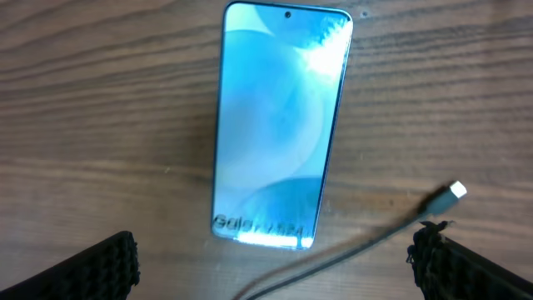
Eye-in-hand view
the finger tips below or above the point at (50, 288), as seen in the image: above
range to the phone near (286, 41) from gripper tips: 11 centimetres
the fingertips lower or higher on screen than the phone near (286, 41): lower
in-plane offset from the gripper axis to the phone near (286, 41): right by 1 centimetre / up by 6 centimetres
